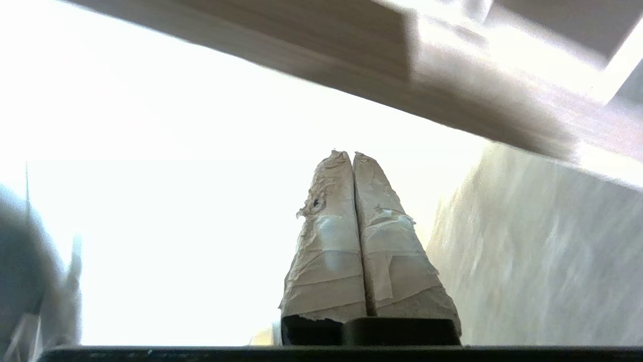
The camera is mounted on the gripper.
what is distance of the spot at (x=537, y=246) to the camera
Approximately 27.4 centimetres.
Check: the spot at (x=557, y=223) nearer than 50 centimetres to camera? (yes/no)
Yes.
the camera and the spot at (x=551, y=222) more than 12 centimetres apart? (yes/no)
Yes.
